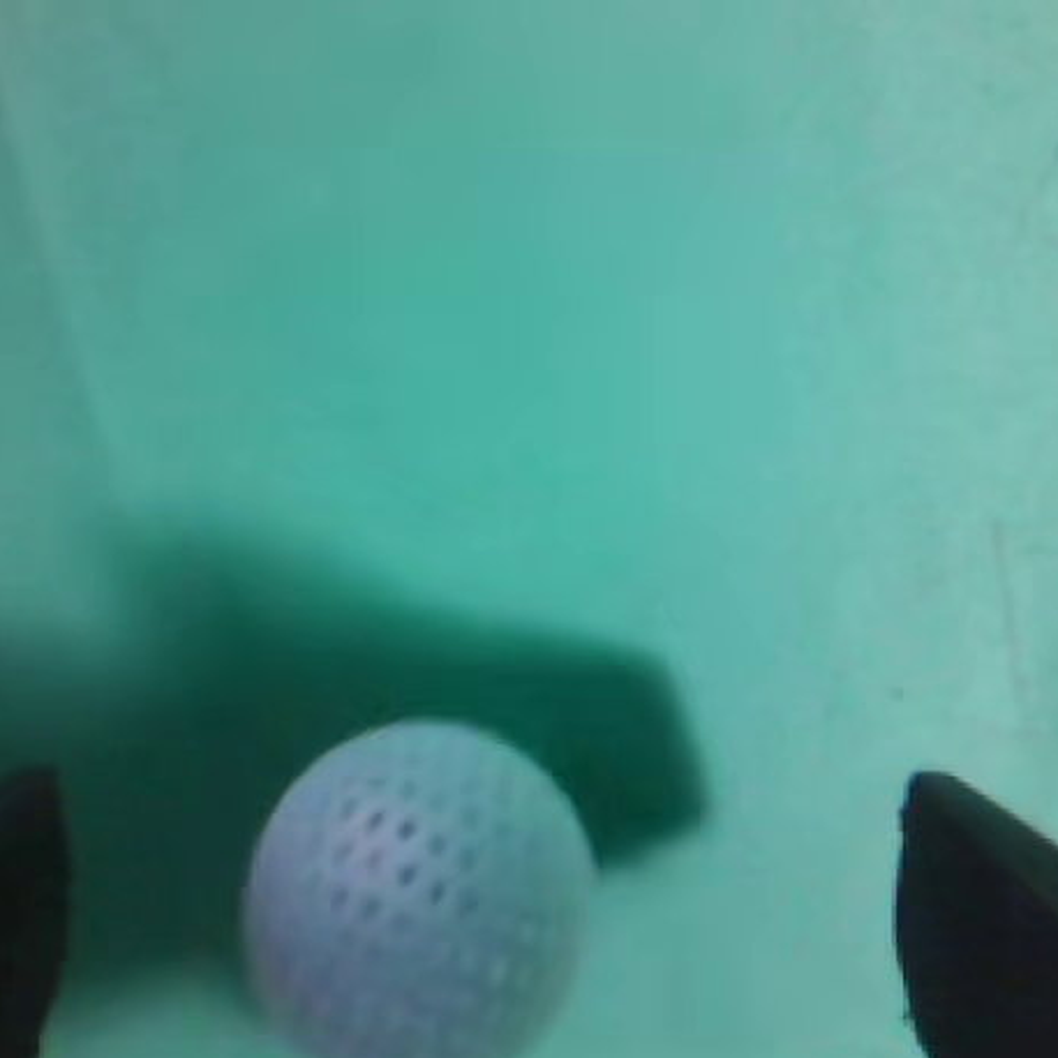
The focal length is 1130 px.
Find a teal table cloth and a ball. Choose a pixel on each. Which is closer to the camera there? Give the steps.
Teal table cloth: at (664, 347), depth ≈ 15.4 cm
Ball: at (421, 904), depth ≈ 11.6 cm
Depths: 11.6 < 15.4
Closer to the camera: ball
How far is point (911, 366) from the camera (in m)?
0.153
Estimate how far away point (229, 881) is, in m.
0.153
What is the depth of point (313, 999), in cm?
11.7
